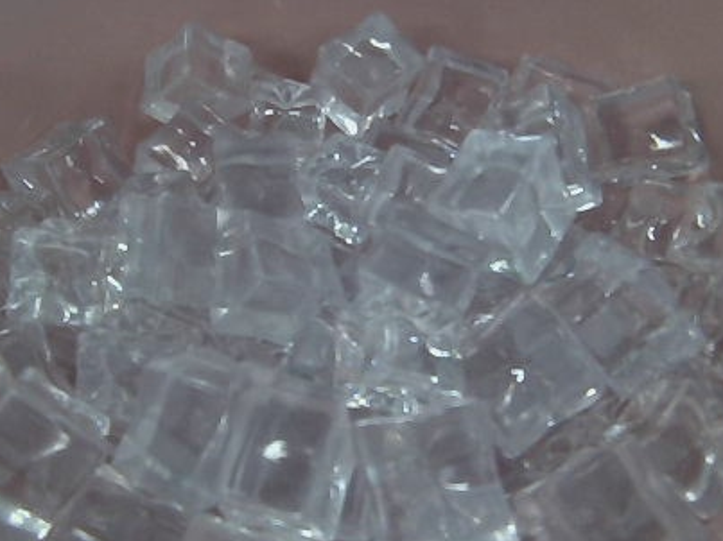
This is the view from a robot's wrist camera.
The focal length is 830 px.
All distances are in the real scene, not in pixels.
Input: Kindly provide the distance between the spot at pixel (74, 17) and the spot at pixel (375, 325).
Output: 11.7 centimeters
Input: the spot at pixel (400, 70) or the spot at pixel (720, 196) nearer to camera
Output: the spot at pixel (720, 196)
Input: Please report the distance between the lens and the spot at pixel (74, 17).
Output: 21.0 centimeters
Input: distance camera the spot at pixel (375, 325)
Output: 16.4 centimeters
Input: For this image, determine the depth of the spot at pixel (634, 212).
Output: 19.1 centimeters
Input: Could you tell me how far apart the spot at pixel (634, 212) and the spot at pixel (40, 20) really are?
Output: 15.0 centimeters
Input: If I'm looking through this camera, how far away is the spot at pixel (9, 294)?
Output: 16.3 centimeters
